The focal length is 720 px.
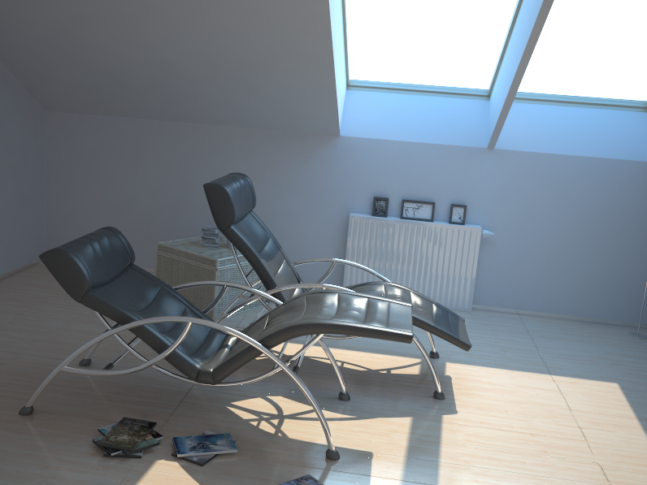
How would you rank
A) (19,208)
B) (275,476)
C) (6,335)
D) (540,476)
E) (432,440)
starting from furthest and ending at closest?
1. (19,208)
2. (6,335)
3. (432,440)
4. (540,476)
5. (275,476)

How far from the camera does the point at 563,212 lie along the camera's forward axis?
6.57 meters

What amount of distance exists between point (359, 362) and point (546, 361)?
149 centimetres

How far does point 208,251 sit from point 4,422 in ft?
8.05

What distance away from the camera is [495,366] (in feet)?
17.6

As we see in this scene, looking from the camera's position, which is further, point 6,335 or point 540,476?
point 6,335

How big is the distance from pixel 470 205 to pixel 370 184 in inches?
36.6

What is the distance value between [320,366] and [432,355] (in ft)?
2.99

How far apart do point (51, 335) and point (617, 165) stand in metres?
4.92

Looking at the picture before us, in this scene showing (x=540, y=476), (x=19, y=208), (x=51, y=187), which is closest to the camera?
(x=540, y=476)

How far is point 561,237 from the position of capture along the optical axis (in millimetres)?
6613

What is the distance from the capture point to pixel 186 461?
11.9 ft

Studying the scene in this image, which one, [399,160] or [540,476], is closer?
[540,476]

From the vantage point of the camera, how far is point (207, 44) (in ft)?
17.6

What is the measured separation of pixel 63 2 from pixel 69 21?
0.25m

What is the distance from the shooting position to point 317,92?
5895 mm

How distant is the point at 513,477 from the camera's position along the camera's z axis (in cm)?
379

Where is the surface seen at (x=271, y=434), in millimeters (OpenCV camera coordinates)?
(-291, 1062, 3999)

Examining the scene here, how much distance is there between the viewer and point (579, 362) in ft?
18.4

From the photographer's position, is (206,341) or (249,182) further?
(249,182)

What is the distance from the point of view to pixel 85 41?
554 cm

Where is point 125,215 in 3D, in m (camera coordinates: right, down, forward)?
(-1.95, -0.26, 7.03)

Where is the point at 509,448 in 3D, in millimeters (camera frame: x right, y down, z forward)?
(1040, 1153, 4107)
